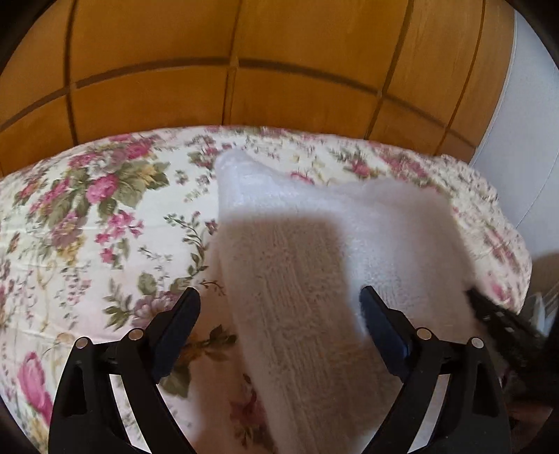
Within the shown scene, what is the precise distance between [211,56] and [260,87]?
5.17 inches

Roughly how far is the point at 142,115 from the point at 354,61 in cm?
50.7

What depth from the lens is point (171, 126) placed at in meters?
0.396

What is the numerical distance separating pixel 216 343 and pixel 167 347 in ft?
0.220

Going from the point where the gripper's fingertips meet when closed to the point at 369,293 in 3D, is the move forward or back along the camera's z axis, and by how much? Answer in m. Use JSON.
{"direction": "back", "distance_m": 0.024}

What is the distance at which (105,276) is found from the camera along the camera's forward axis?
142 mm

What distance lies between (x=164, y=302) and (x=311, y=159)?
0.923 feet

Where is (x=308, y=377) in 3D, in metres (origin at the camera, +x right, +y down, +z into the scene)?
(0.015, 0.071, 0.088)

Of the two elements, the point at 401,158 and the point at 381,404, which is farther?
the point at 401,158

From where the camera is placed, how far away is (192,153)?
0.280 metres

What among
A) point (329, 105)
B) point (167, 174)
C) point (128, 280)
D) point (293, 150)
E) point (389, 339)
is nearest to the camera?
point (389, 339)

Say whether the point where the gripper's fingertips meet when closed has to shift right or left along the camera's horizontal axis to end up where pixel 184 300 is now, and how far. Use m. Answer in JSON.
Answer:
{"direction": "left", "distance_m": 0.045}

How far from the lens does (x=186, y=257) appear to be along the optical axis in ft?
0.568

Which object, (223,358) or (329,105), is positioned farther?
(329,105)

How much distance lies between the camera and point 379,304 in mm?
95

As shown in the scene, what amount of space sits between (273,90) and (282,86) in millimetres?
22

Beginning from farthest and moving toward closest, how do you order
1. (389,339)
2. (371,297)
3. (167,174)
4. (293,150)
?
1. (293,150)
2. (167,174)
3. (371,297)
4. (389,339)

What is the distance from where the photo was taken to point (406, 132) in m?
0.548

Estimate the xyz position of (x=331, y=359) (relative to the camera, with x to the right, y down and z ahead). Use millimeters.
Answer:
(27, 65, 94)

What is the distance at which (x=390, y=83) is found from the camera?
41.9 centimetres

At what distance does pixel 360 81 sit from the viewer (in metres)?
0.411

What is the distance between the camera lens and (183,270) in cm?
16.4

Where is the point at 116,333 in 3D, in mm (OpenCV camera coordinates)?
(-121, 75, 113)

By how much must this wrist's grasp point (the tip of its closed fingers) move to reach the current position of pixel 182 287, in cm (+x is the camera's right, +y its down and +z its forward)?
(-7.6, 0.8, 2.2)

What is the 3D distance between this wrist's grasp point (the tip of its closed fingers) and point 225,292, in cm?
5.1

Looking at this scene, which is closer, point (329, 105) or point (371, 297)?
point (371, 297)

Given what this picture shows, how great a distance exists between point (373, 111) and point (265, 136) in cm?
34.8
